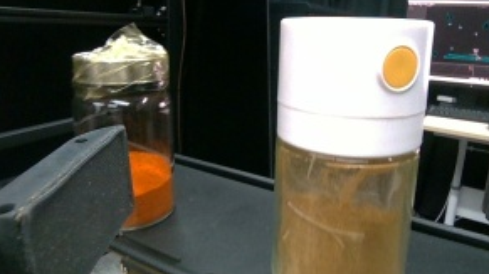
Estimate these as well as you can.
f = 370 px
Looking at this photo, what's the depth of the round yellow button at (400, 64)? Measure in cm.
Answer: 12.3 centimeters
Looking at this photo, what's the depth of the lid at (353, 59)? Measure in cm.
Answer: 12.0 centimeters
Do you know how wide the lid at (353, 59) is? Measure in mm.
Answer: 53 millimeters
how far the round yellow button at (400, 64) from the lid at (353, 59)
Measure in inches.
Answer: 0.7 inches
